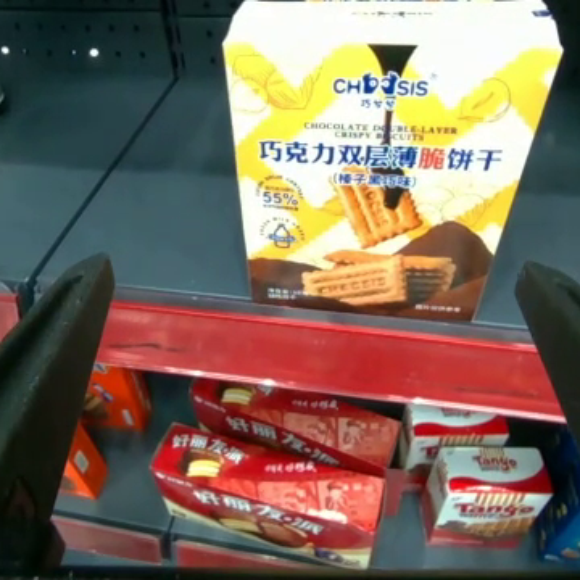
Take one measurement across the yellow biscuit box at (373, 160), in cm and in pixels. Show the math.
Real size ≈ 10.8 cm
Edges: (238, 161), (524, 160)
Size in pixels = √((524 − 238)² + (161 − 160)²) = 286 px
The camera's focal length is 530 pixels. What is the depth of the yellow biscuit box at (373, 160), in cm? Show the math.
Depth = focal length × real size / size in pixels = 530 × 10.8 / 286 = 20.0 cm
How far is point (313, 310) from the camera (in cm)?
26.6
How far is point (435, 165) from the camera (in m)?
0.200
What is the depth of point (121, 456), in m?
0.651
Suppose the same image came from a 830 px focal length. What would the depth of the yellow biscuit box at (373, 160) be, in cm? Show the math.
Depth = focal length × real size / size in pixels = 830 × 10.8 / 286 = 31.3 cm
